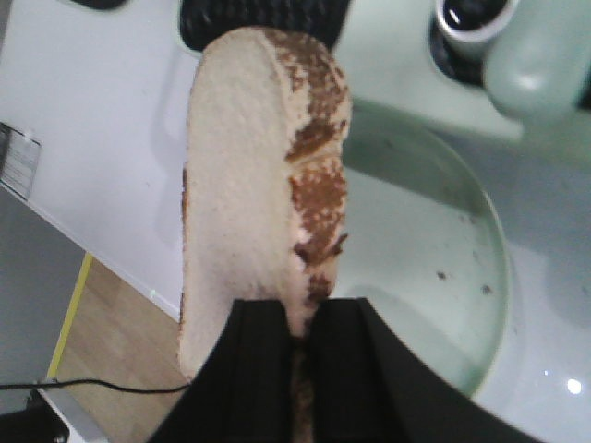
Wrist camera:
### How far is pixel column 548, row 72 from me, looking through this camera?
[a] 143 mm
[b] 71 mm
a

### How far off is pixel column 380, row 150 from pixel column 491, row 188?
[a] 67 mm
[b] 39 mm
a

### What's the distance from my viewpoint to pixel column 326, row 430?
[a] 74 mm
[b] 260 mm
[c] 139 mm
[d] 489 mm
a

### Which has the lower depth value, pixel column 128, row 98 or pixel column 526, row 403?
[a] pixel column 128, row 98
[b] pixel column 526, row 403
b

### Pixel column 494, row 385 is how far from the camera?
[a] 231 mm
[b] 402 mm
a

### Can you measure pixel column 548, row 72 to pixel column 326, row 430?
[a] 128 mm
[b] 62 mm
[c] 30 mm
a

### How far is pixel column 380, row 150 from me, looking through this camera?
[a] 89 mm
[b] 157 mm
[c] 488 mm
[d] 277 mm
d

